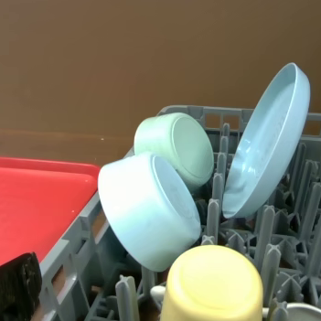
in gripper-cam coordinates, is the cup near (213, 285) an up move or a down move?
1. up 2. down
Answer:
2
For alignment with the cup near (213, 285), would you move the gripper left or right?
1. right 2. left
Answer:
1
